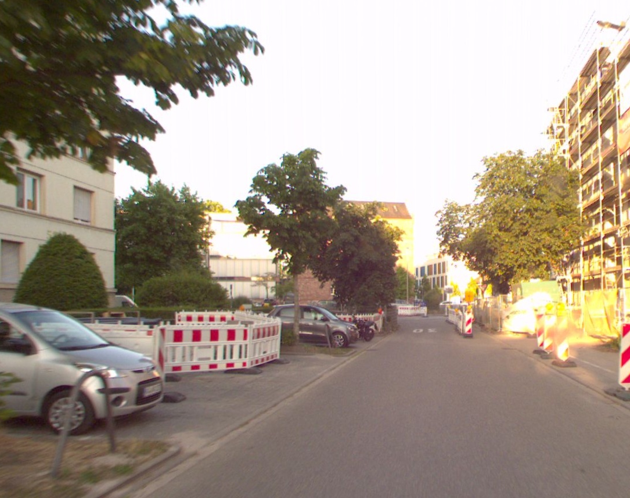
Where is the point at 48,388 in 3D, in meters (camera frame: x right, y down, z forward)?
(-3.07, 1.66, 7.29)

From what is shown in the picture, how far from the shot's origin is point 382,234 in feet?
117

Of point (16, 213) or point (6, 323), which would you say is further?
point (16, 213)

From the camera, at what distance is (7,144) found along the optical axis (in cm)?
640

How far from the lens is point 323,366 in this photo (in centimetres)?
1481

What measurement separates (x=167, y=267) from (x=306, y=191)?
99.3ft

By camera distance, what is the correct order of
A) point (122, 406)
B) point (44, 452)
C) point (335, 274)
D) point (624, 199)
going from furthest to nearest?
point (335, 274), point (624, 199), point (122, 406), point (44, 452)

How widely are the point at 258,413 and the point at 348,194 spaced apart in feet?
36.2

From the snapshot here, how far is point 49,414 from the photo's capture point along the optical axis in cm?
725

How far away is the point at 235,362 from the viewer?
13027 millimetres

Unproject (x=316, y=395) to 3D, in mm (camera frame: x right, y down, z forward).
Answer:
(78, 2571, 10011)

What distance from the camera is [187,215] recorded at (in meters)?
47.1

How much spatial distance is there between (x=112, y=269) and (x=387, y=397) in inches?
988

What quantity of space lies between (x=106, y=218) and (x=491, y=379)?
24956mm

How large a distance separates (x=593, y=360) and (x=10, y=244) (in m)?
22.5

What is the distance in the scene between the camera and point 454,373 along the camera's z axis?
12.1 meters

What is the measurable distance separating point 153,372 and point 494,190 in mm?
26417

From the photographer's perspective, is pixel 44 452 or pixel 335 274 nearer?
pixel 44 452

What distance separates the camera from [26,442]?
243 inches

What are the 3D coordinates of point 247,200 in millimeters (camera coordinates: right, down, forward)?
(-1893, -1419, 18272)

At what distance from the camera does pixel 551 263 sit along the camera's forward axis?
30.7 metres

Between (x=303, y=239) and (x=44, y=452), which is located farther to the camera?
(x=303, y=239)

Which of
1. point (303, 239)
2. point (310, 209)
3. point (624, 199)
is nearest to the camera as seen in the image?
point (310, 209)
